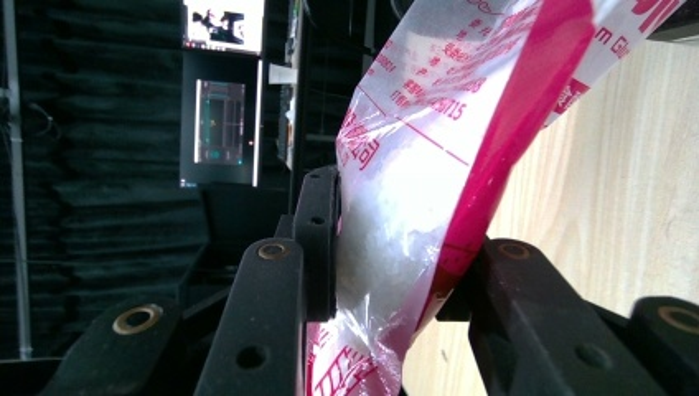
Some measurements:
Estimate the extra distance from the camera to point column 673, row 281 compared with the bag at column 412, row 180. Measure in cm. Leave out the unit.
10.7

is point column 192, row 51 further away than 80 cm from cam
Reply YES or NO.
YES

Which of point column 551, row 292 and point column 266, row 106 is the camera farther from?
point column 266, row 106

